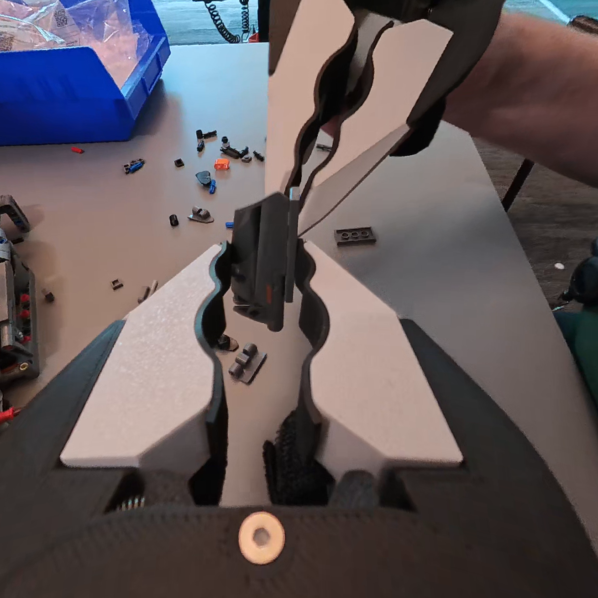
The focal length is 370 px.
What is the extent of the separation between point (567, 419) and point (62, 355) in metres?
0.31

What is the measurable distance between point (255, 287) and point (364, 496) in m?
0.08

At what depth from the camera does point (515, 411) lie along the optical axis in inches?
8.92

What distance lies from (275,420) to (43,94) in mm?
403

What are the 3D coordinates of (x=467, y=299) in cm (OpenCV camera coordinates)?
(11.7, 0.0, 27.5)

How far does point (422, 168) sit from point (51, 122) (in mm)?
405

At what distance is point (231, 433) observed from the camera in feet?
0.70

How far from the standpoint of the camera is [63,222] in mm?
320

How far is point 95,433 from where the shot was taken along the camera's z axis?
0.210 ft

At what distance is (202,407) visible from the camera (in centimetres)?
7.1

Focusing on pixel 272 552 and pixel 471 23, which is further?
pixel 471 23

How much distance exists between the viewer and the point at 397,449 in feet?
0.22

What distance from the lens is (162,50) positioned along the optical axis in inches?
18.47

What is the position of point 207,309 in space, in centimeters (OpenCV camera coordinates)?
(-2.5, 0.3, 9.6)

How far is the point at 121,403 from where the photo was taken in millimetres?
70

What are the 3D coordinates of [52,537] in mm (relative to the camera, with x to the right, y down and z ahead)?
(-36, 34, 51)

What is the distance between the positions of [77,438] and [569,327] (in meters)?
0.31

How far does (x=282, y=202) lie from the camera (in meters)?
0.12

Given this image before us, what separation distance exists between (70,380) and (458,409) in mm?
78

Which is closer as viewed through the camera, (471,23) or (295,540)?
(295,540)
